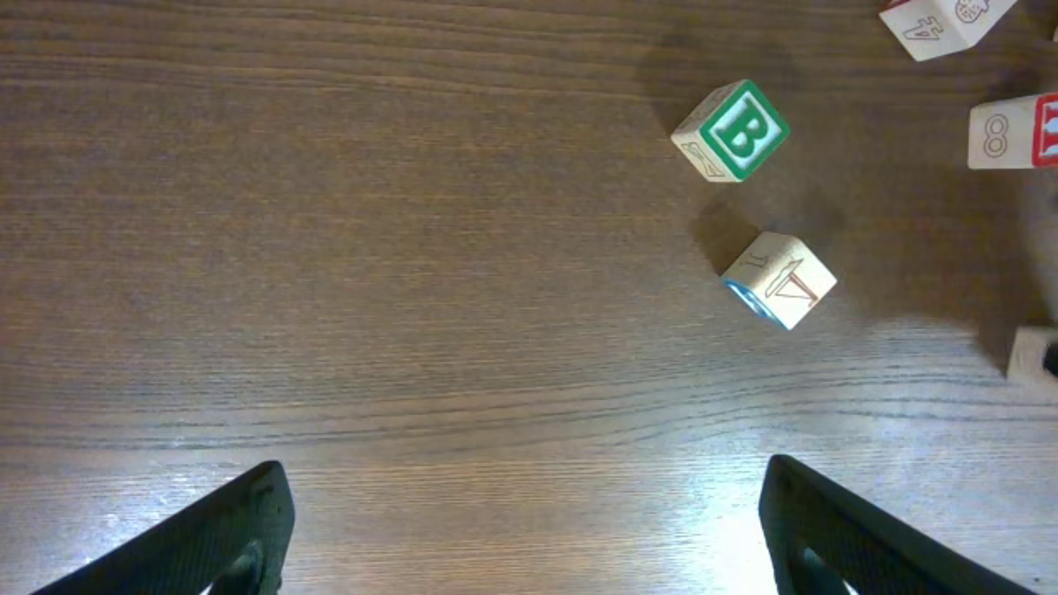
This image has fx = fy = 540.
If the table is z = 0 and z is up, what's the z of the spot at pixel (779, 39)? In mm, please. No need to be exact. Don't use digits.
zero millimetres
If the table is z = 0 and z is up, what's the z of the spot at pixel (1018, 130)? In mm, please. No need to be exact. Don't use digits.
twenty-four millimetres
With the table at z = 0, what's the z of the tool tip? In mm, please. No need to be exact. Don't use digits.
one hundred sixty-four millimetres
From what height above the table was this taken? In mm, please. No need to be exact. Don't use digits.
two hundred fifty millimetres
